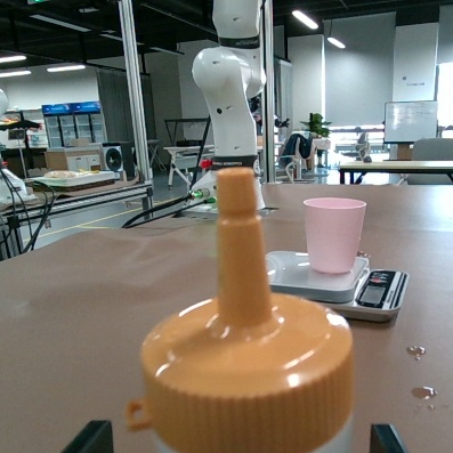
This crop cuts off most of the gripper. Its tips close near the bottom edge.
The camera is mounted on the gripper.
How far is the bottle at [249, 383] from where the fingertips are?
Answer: About 8.8 cm
